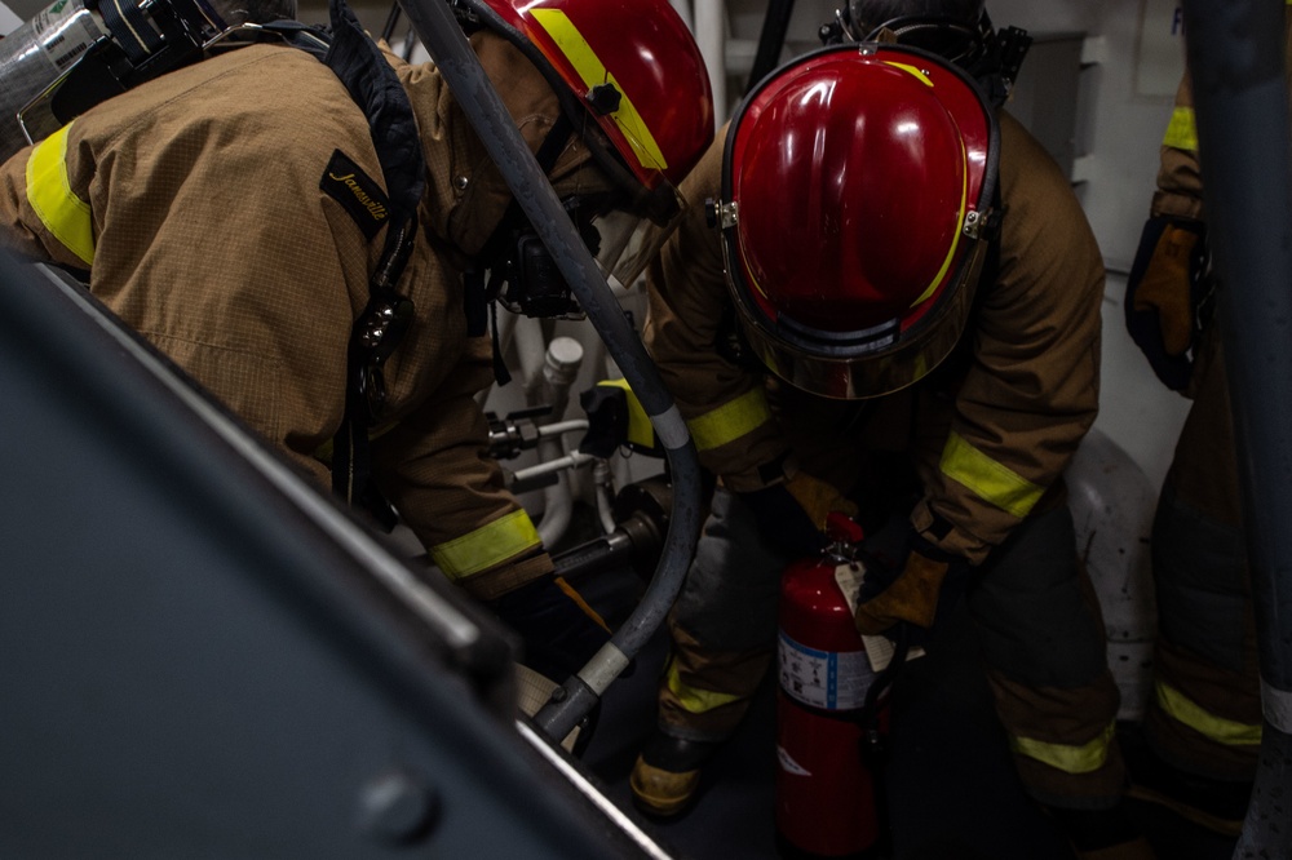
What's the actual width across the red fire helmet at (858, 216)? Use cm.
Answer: 25
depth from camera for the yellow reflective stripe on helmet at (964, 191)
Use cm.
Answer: 112
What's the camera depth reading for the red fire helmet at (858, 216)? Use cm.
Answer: 109
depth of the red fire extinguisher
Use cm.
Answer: 137
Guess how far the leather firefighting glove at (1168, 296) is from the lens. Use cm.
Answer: 140
